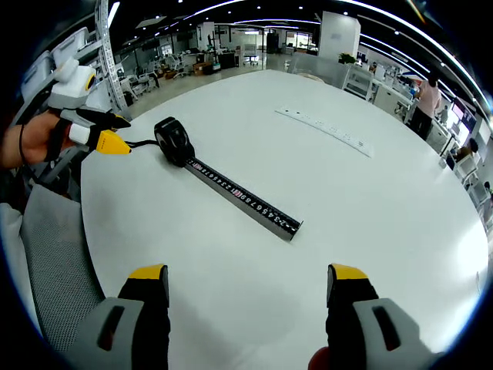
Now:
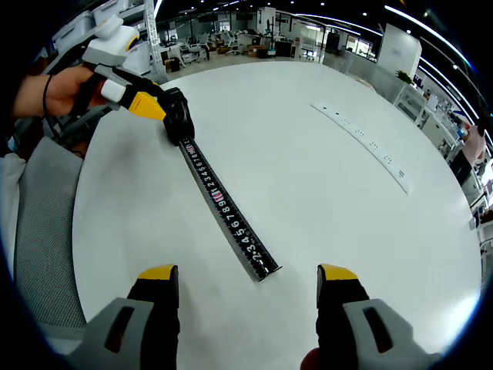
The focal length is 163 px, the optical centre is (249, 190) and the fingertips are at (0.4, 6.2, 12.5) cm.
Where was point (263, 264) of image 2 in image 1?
[289, 226]
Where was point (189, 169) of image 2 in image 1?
[204, 183]
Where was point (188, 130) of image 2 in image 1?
[190, 151]
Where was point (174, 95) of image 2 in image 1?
[172, 124]
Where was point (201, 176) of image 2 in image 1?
[218, 183]
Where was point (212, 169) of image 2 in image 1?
[225, 176]
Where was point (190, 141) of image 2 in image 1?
[194, 160]
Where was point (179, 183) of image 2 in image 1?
[198, 198]
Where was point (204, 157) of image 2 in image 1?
[212, 169]
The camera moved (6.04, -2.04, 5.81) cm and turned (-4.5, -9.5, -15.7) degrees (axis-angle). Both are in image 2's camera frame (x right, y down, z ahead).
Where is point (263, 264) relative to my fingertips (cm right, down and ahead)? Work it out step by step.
In image 1: (289, 226)
Lens distortion: small
Corrected for the turn = (289, 226) rotated by (4.5, 9.5, 15.7) degrees = (308, 228)
Disparity in x = 308 − 263 = 45 px
Pixels from centre = 308 − 249 = 59 px
Depth = (focal length × move right − pixels from centre × move ahead) / disparity = (163 × 6.04 − 59 × 5.81) / 45 = (984.52 − 342.79) / 45 = 641.73 / 45 = 14.3 cm
Right of the camera ≈ 1.3 cm
Down from the camera ≈ 7.0 cm
Offset = (right, down, depth) − fingertips = (1.3, 7.0, 14.3) − (0.4, 6.2, 12.5) = (0.9, 0.8, 1.8) cm
Is that point where the fingertips would close? no
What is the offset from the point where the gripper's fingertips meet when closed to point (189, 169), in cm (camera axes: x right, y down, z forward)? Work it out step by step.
In image 1: (204, 183)
Lens distortion: small
Corrected for the turn = (204, 183) rotated by (4.5, 9.5, 15.7) degrees = (237, 163)
Disparity in x = 237 − 189 = 48 px
Pixels from centre = 237 − 249 = -12 px
Depth = (focal length × move right − pixels from centre × move ahead) / disparity = (163 × 6.04 − (-12) × 5.81) / 48 = (984.52 − (-69.72)) / 48 = 1054.24 / 48 = 22.0 cm
Right of the camera ≈ -8.5 cm
Down from the camera ≈ -2.9 cm
Offset = (right, down, depth) − fingertips = (-8.5, -2.9, 22.0) − (0.4, 6.2, 12.5) = (-8.9, -9.1, 9.5) cm
Is that point where the fingertips would close? no
